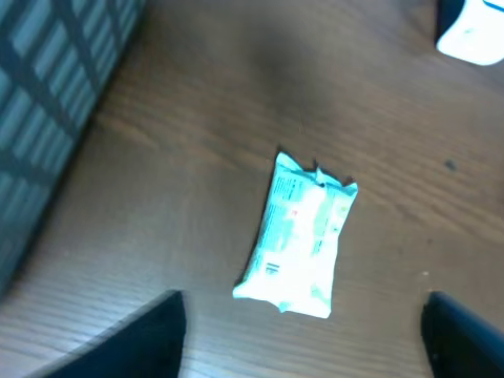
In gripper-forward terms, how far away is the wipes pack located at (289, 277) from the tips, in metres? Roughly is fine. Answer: About 0.16 metres along the axis.
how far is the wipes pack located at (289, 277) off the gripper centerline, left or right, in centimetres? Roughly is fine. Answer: 1 centimetre left, approximately.
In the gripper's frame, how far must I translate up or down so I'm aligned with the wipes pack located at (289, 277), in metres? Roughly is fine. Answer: Move the gripper 0.13 metres down.
